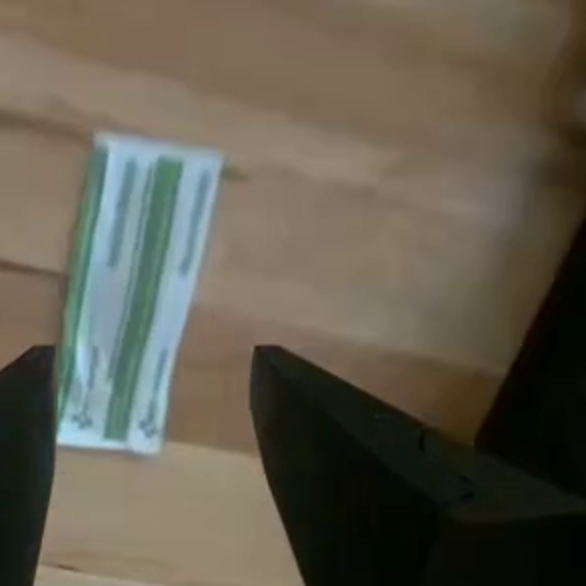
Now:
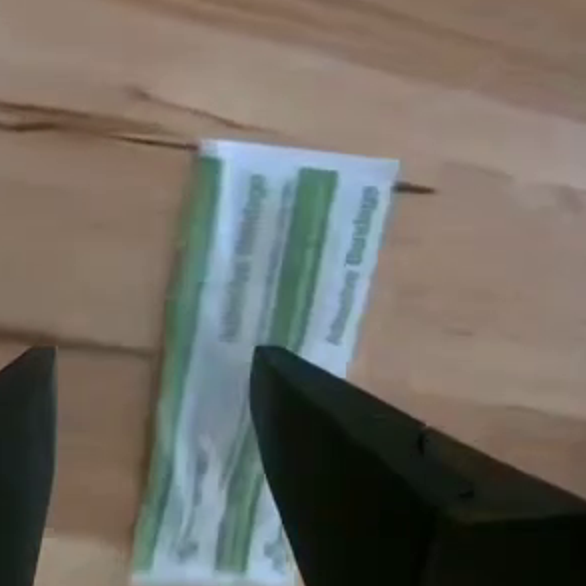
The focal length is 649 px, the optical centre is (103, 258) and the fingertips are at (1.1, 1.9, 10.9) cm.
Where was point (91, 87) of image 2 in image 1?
[24, 97]
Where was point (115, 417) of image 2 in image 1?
[33, 317]
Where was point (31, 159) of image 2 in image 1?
out of view
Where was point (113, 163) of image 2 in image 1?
[36, 146]
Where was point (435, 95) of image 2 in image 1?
[246, 114]
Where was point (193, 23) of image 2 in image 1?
[96, 63]
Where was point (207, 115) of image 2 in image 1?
[97, 117]
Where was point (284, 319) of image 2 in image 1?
[149, 256]
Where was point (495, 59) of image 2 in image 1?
[285, 94]
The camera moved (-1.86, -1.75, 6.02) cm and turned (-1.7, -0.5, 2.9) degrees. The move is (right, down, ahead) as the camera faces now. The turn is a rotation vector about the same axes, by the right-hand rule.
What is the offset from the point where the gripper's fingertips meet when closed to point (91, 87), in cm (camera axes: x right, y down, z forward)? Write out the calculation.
Same point in image 1: (24, 97)
Lens distortion: small
With the camera's turn undone = (24, 97) rotated by (1.7, 0.5, -2.9) degrees = (21, 81)
Shift in x = 21 - 91 = -70 px
Pixels from centre = 21 - 103 = -82 px
Depth = (focal length * move right - pixels from centre * move ahead) / shift = (649 * (-1.86) - (-82) * 6.02) / (-70) = (-1207.14 - (-493.64)) / (-70) = -713.5 / (-70) = 10.2 cm
Right of the camera = (x - centre x) * depth / focal length = (91 - 103) * 10.2 / 649 = -0.2 cm
Down from the camera = (y - centre y) * depth / focal length = (87 - 258) * 10.2 / 649 = -2.7 cm
From the fingertips = (right, down, depth) - fingertips = (-0.2, -2.7, 10.2) - (1.1, 1.9, 10.9) = (-1.3, -4.6, -0.7) cm
Between the fingers? no
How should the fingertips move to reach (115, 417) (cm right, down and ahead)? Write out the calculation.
Same point in image 1: (33, 317)
Lens distortion: small
With the camera's turn undone = (33, 317) rotated by (1.7, 0.5, -2.9) degrees = (41, 301)
Shift in y = 301 - 417 = -116 px
Pixels from centre = 301 - 258 = 43 px
Depth = (focal length * move down - pixels from centre * move ahead) / shift = (649 * (-1.75) - 43 * 6.02) / (-116) = (-1135.75 - 258.86) / (-116) = -1394.61 / (-116) = 12.0 cm
Right of the camera = (x - centre x) * depth / focal length = (115 - 103) * 12.0 / 649 = 0.2 cm
Down from the camera = (y - centre y) * depth / focal length = (417 - 258) * 12.0 / 649 = 2.9 cm
From the fingertips = (right, down, depth) - fingertips = (0.2, 2.9, 12.0) - (1.1, 1.9, 10.9) = (-0.9, 1.0, 1.1) cm
Between the fingers? maybe
